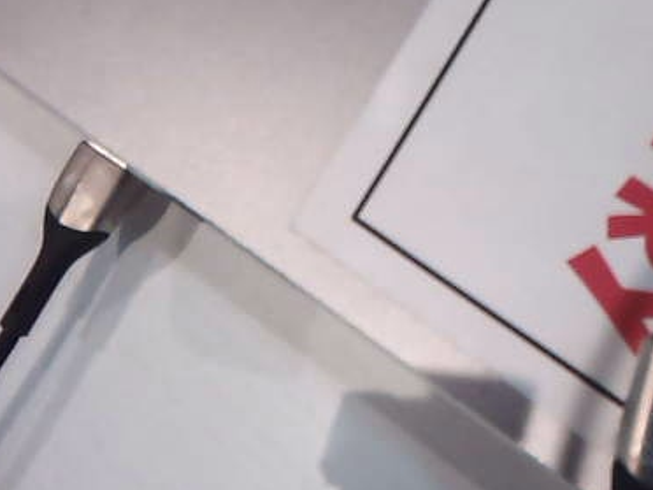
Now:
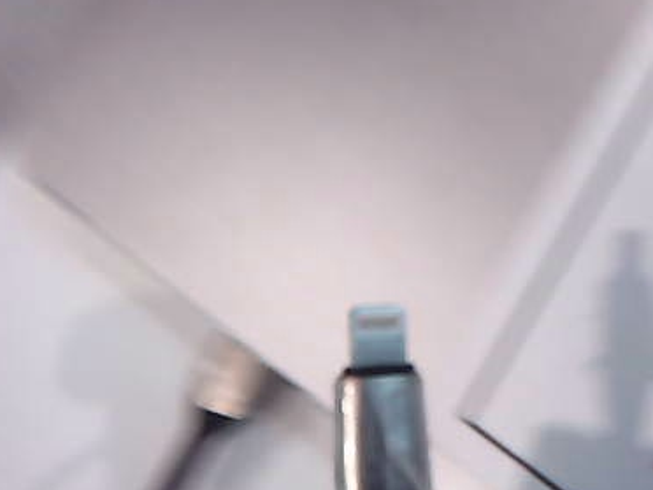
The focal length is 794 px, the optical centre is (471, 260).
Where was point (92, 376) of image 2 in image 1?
out of view
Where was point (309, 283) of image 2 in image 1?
[183, 68]
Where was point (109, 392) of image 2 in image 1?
out of view
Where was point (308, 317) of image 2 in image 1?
[181, 106]
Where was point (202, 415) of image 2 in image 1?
[60, 228]
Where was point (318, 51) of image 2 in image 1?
out of view
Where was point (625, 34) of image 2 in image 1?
out of view
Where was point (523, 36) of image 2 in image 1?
out of view
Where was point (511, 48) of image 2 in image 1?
out of view
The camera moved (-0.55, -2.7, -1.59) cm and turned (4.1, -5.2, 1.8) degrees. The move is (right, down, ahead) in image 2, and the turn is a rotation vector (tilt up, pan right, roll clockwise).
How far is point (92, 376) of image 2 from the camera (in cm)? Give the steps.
Same point in image 1: out of view, so can't triangulate
Depth ≈ 20.7 cm
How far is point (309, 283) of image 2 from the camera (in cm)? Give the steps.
Same point in image 1: (183, 68)
Lens distortion: small
With the camera's turn undone = (183, 68) rotated by (-4.1, 5.2, -1.8) degrees = (261, 139)
Disparity in y = 139 - 283 = -144 px
Pixels from centre = 139 - 260 = -121 px
Depth = (focal length · move down - pixels from centre · move ahead) / disparity = (794 · (-2.7) - (-121) · (-1.59)) / (-144) = (-2143.8 - 192.39) / (-144) = -2336.19 / (-144) = 16.2 cm
